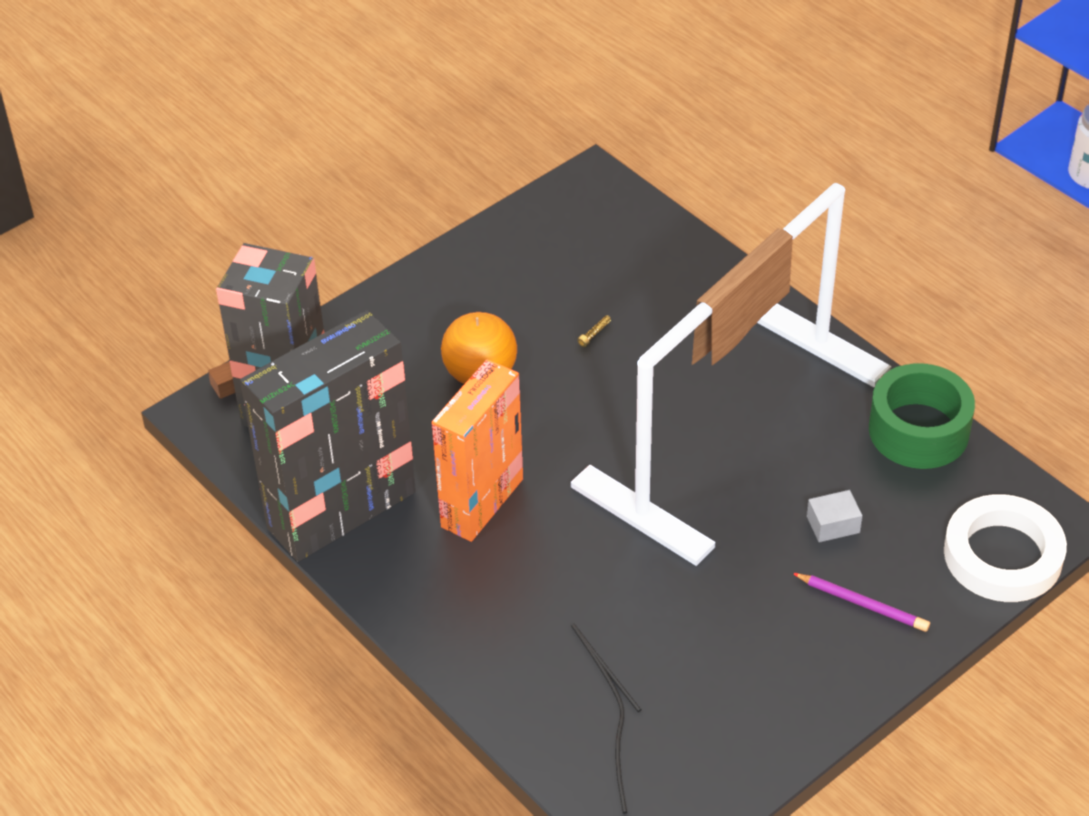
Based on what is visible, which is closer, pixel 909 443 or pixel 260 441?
pixel 260 441

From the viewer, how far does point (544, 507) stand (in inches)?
84.68

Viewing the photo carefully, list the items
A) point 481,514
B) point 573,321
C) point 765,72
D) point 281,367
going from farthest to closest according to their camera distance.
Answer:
1. point 765,72
2. point 573,321
3. point 481,514
4. point 281,367

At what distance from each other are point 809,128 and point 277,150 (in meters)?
0.881

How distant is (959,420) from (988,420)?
3.124 ft

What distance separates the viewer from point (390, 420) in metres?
2.067

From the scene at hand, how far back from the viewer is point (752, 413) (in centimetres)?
223.1

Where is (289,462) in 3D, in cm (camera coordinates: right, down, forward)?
(-24.0, 5.2, 200.6)

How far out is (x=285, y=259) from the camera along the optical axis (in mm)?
2109

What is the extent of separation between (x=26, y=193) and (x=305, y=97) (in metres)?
0.513

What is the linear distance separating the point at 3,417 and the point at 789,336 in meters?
1.347

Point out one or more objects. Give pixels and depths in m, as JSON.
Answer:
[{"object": "box", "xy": [330, 433], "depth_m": 2.019}]

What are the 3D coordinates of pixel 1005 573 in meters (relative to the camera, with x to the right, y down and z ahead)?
(0.445, 0.160, 2.053)

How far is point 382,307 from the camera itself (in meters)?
2.348

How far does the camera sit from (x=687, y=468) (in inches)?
85.91

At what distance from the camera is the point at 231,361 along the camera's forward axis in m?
2.159

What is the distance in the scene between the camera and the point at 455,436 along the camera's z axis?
2013 mm

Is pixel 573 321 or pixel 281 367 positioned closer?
pixel 281 367
